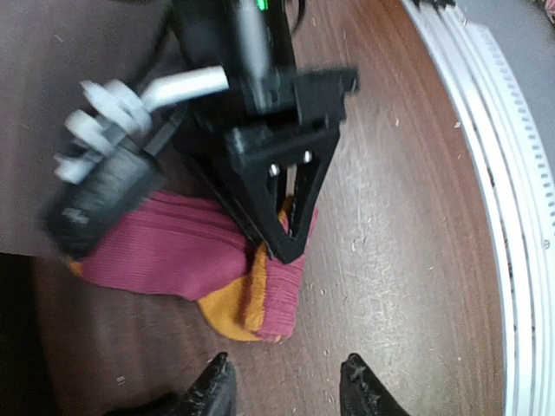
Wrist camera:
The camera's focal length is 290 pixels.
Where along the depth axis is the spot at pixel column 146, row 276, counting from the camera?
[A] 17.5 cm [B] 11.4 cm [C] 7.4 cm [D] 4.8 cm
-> A
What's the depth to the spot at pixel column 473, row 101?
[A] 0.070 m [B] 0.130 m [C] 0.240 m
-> C
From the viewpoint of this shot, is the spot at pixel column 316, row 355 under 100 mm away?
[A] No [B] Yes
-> A
